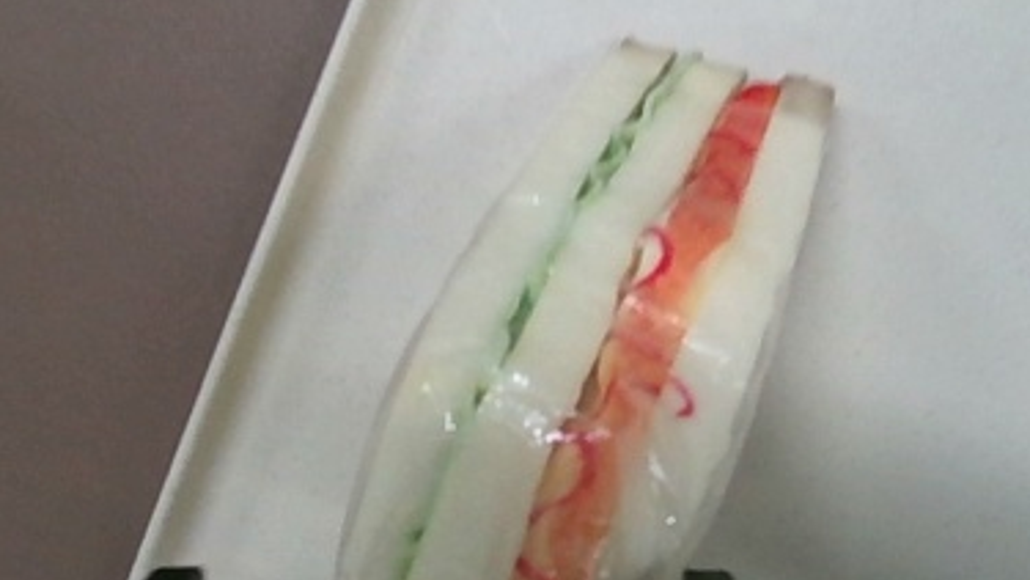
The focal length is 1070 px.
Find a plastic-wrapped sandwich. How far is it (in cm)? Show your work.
Position in the image: (567, 413)
Edge pixels: (393, 383), (716, 500)
Span in the image = sqrt((716 - 393)^2 + (500 - 383)^2) = 344 px
True span ≈ 5.2 cm
Distance = focal length * true span / span in the image = 1070 * 5.2 / 344 = 16.2 cm
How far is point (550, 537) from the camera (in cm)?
14.2
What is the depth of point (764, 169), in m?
0.199
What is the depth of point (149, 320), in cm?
25.1
